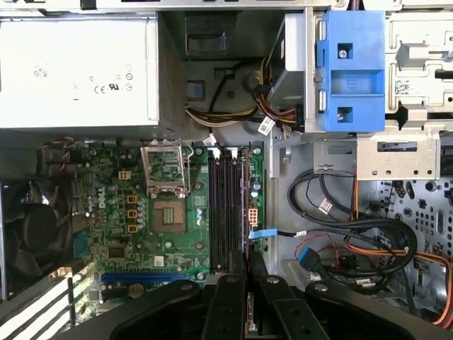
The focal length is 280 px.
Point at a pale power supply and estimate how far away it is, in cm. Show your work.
Location: (78, 71)
Endpoints: (92, 20), (92, 126)
Apparent size = 126 - 20 = 106 px
Real size ~ 7.7 cm
Depth = focal length * real size / apparent size = 280 * 7.7 / 106 = 20.3 cm
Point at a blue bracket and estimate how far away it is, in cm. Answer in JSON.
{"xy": [350, 71], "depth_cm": 19.1}
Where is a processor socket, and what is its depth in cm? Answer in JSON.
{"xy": [168, 212], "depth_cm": 35.0}
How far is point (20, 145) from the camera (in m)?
0.26
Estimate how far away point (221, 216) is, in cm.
34.6
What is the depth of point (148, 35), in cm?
20.2
